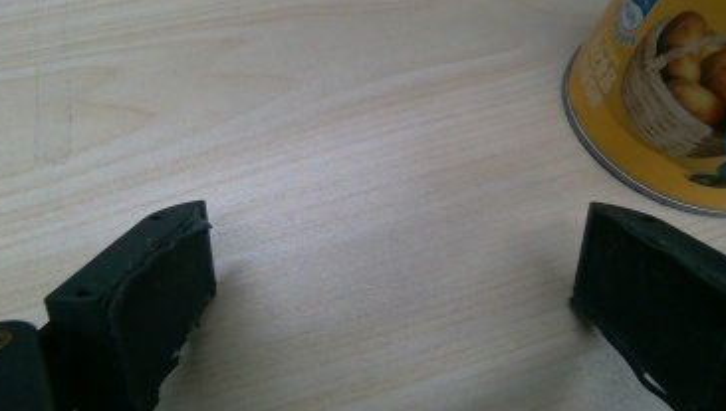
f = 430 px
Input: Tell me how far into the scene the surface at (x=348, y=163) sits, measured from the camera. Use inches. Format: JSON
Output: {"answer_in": 4.7}
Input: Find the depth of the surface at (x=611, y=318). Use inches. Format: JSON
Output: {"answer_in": 3.1}
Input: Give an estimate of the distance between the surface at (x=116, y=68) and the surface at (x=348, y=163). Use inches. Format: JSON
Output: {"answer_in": 3.3}
